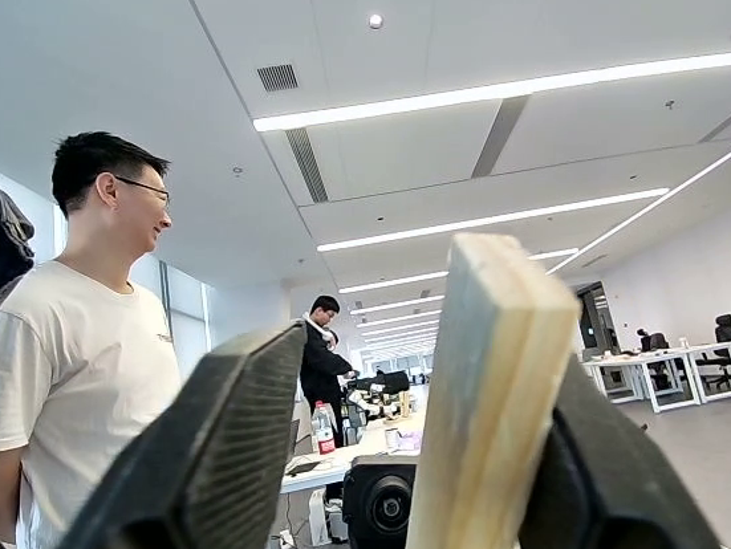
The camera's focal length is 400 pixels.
Comparing how far the spot at pixel (x=453, y=511) and the spot at pixel (x=39, y=421) are from the camera, the nearer is the spot at pixel (x=453, y=511).
From where the picture was taken, the spot at pixel (x=11, y=341) is about 711mm away.
From the viewpoint of this photo, the spot at pixel (x=55, y=291) is 806mm away.
The range offset of the spot at pixel (x=88, y=208) beyond the spot at pixel (x=247, y=533) is 847mm.
The spot at pixel (x=126, y=374) lies at roughly 832mm from the camera.
The estimated distance from the spot at pixel (x=11, y=341) to the spot at pixel (x=126, y=374) is 194mm.
